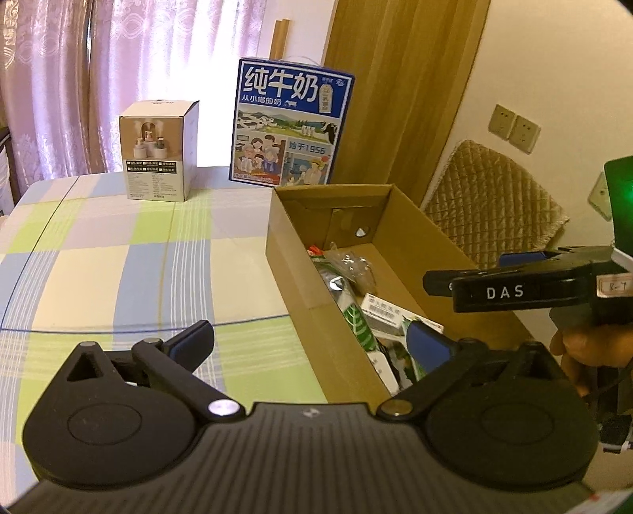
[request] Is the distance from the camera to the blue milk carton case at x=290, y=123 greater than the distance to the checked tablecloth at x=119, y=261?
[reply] yep
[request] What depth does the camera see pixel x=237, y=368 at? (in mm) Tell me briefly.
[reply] Pixel x=237, y=368 is at a depth of 319 millimetres.
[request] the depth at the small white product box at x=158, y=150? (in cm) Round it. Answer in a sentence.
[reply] The small white product box at x=158, y=150 lies at roughly 46 centimetres from the camera.
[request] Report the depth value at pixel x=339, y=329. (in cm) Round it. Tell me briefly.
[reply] Along the camera's viewing axis, pixel x=339, y=329 is 25 centimetres out.
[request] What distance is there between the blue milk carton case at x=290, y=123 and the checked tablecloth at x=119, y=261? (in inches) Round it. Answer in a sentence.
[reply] The blue milk carton case at x=290, y=123 and the checked tablecloth at x=119, y=261 sit about 16 inches from each other.
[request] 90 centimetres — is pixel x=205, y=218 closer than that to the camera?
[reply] yep
